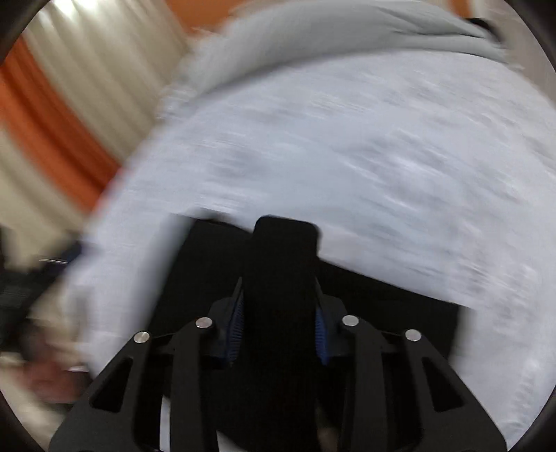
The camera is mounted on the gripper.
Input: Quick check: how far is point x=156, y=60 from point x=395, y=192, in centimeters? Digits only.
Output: 208.7
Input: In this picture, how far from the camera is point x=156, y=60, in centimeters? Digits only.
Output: 121.7
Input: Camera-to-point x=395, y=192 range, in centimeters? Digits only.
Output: 21.7
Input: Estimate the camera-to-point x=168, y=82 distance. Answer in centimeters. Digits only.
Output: 139.4
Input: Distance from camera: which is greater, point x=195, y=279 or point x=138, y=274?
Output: point x=138, y=274
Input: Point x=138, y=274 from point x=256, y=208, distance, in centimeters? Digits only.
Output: 25.5
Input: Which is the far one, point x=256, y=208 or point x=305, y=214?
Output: point x=256, y=208
